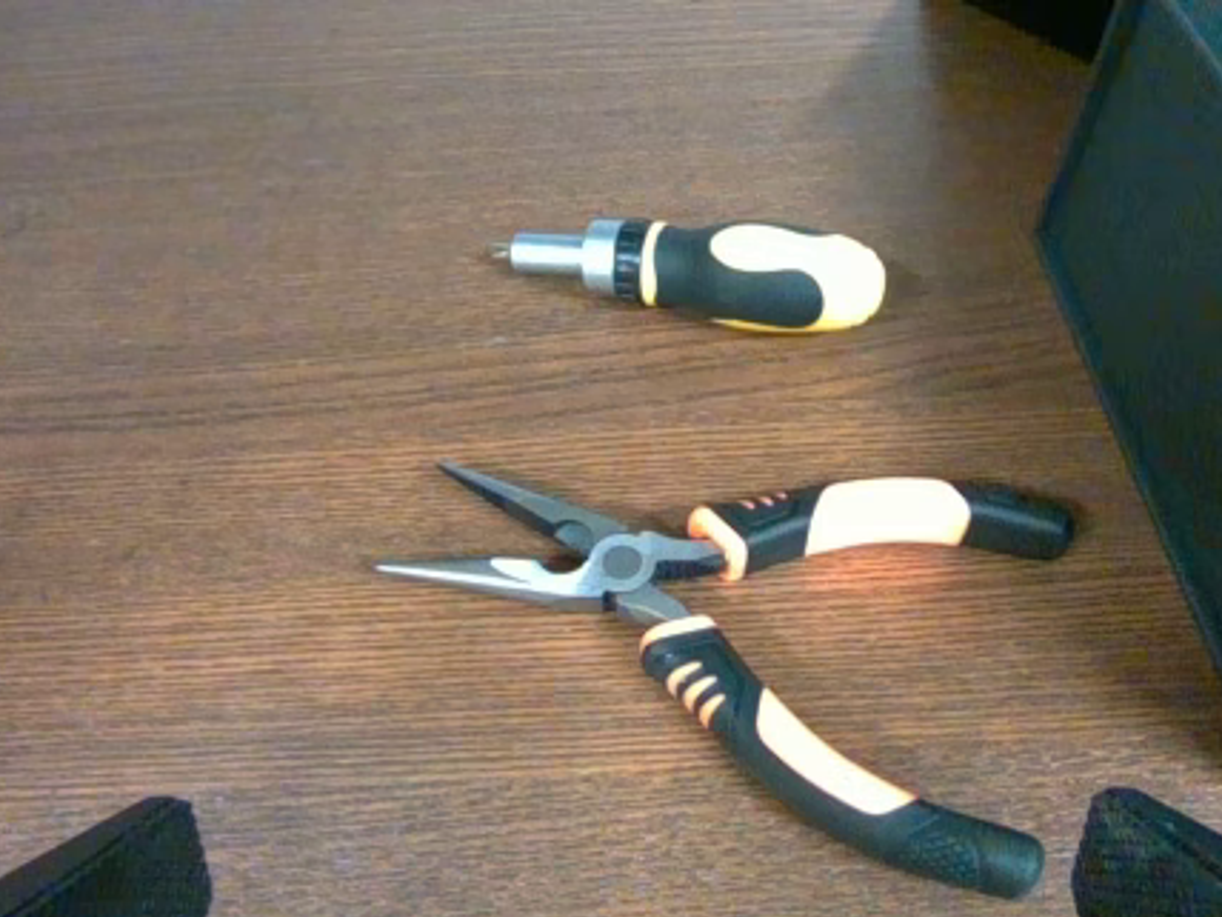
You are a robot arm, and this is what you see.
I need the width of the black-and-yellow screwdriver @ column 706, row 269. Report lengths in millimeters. About 24 millimeters.
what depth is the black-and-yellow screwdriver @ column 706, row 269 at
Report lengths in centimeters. Roughly 26 centimeters.
